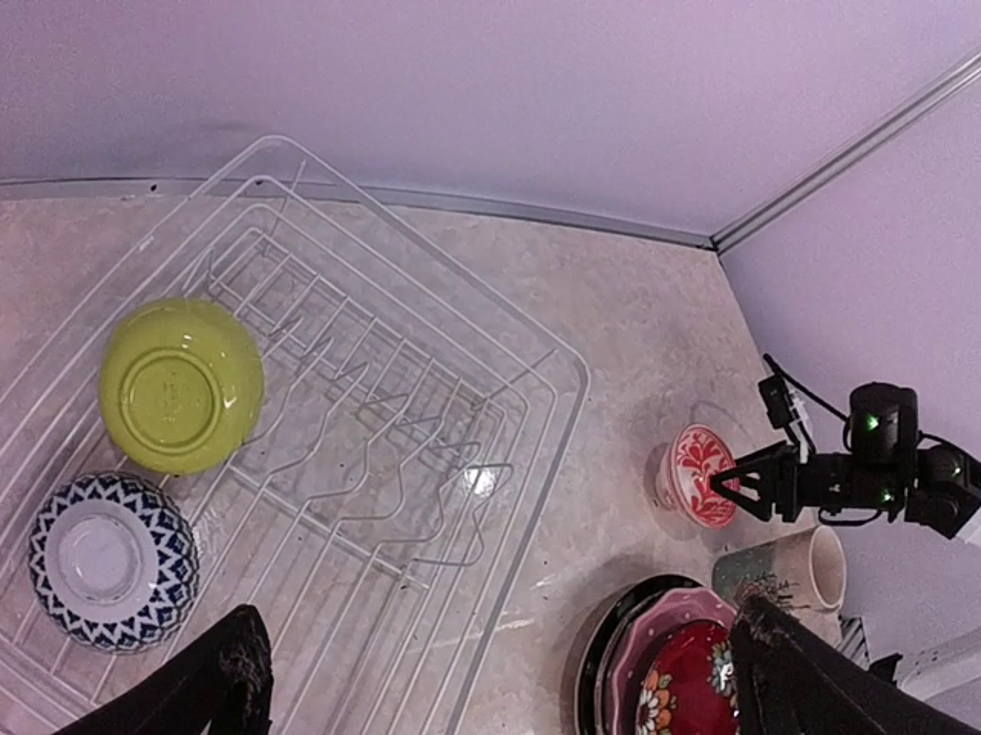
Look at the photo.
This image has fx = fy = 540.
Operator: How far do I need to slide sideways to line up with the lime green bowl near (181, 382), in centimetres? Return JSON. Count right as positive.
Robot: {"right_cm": -17.0}
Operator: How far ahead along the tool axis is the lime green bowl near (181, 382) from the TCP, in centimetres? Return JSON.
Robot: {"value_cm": 17.1}
